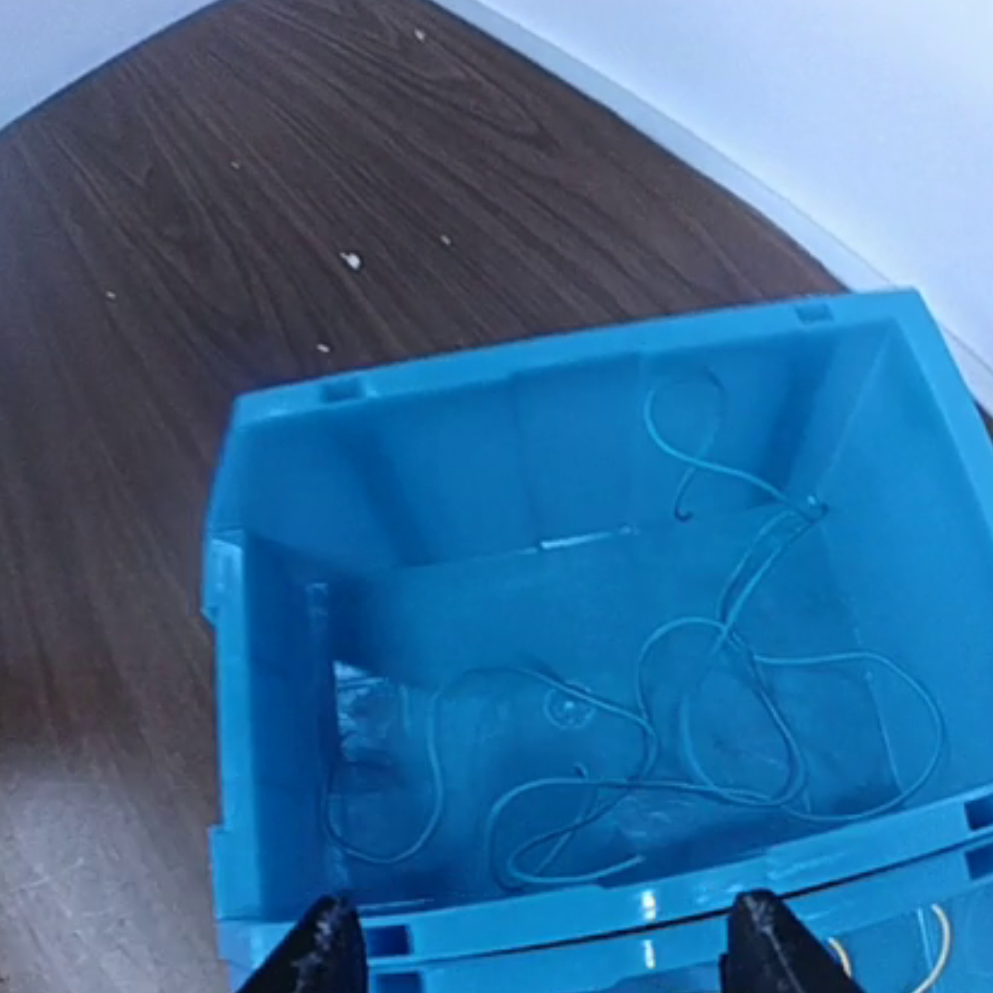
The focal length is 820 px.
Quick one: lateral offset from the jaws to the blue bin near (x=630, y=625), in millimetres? Something like 34 mm to the right.
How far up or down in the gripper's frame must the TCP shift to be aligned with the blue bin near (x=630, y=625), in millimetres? You'd move 74 mm down.
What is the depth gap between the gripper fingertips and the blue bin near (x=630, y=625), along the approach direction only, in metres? Around 0.193 m to go.
